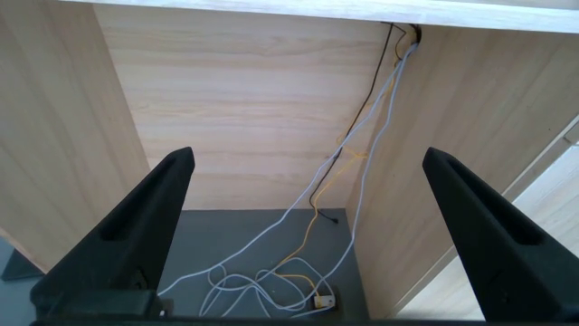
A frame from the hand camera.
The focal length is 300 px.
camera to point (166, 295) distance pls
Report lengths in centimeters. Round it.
99
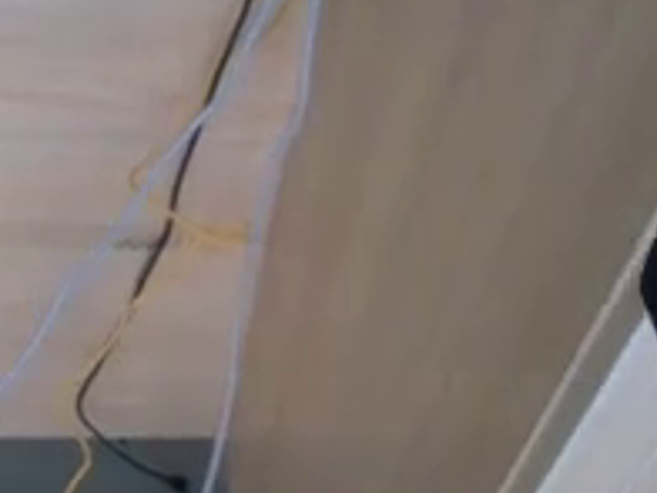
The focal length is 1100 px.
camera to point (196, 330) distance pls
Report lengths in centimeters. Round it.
110
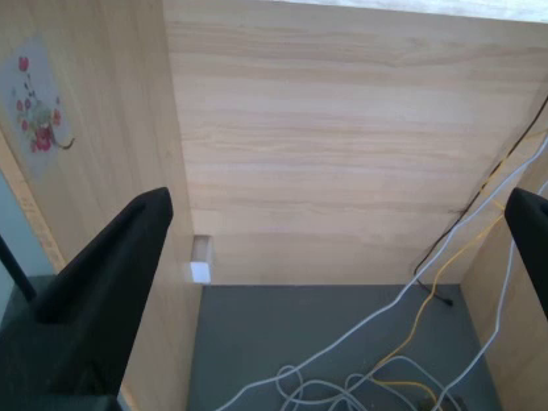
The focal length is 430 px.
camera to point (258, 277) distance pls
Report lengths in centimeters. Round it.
116
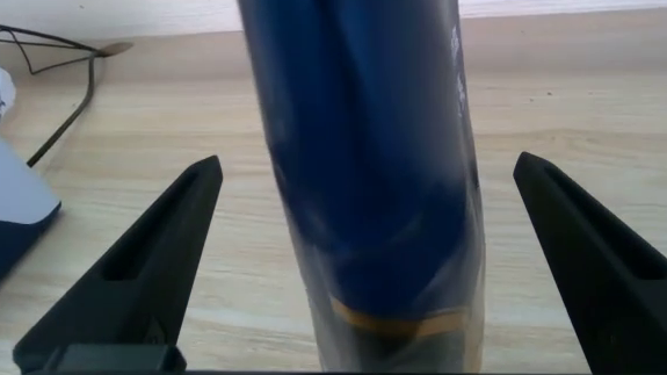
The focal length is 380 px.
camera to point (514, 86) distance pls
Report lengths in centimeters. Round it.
30
